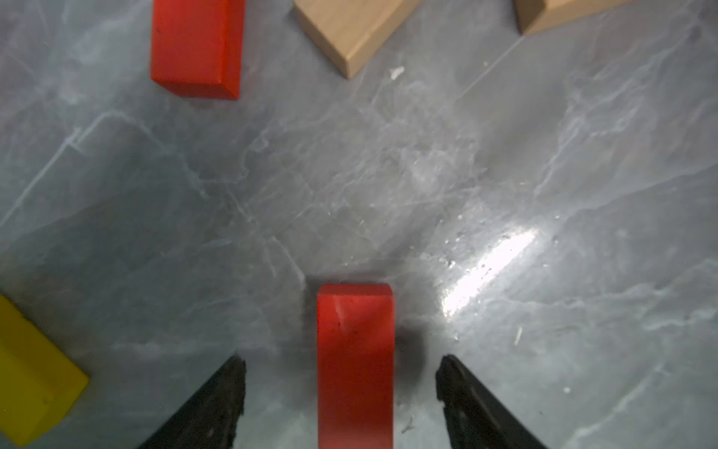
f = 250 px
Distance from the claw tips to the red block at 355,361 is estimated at 5 millimetres.
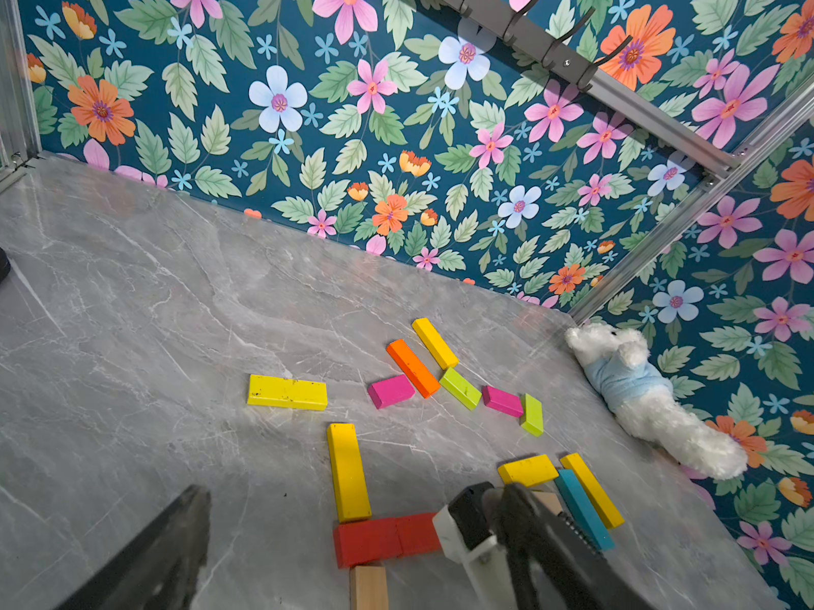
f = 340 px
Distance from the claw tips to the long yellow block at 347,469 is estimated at 274 millimetres.
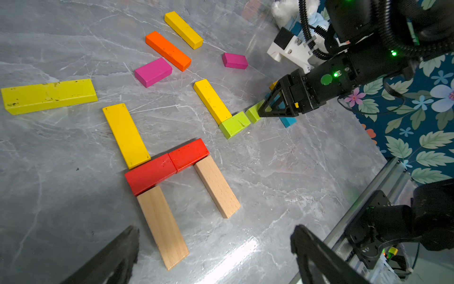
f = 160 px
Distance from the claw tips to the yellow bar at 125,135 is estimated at 191 millimetres.
